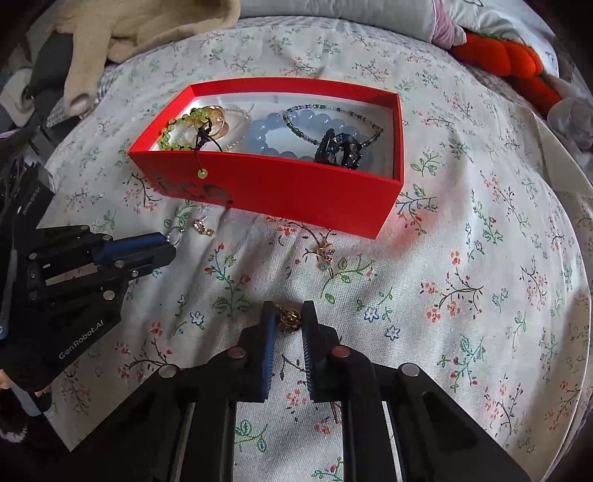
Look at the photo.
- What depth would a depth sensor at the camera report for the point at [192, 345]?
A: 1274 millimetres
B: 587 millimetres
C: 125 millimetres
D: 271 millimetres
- C
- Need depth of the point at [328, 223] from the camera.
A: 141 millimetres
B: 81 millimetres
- A
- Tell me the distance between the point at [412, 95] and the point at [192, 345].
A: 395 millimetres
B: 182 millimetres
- A
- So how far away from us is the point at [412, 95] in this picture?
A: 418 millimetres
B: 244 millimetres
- B
